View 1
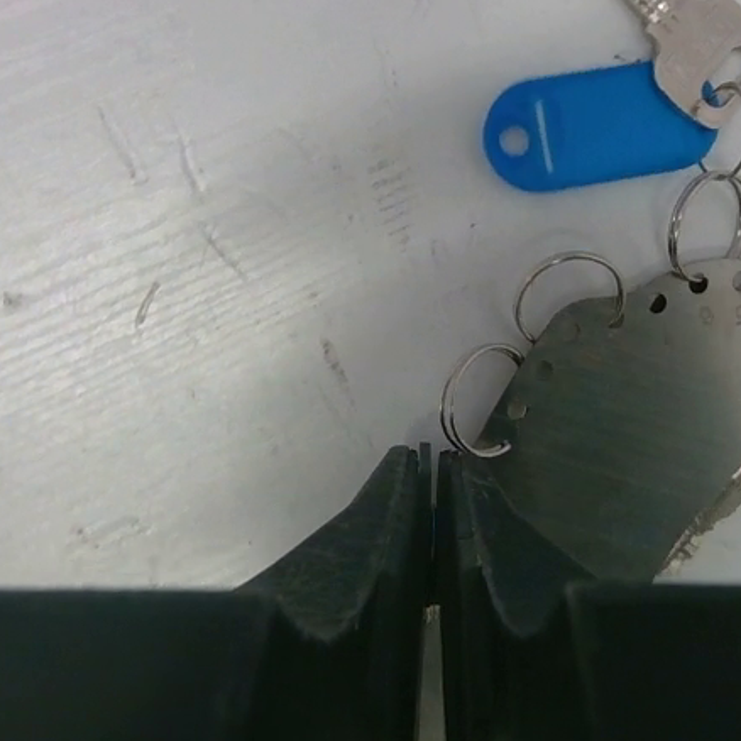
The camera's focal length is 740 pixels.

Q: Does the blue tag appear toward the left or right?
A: right
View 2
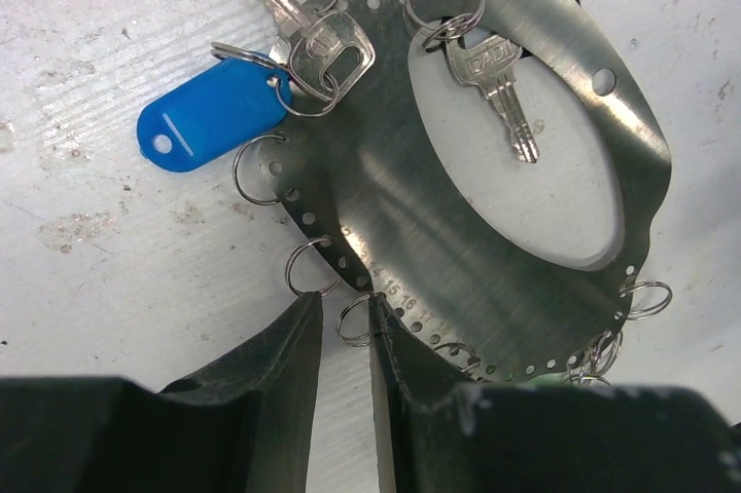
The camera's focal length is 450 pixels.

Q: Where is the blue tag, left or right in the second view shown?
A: left
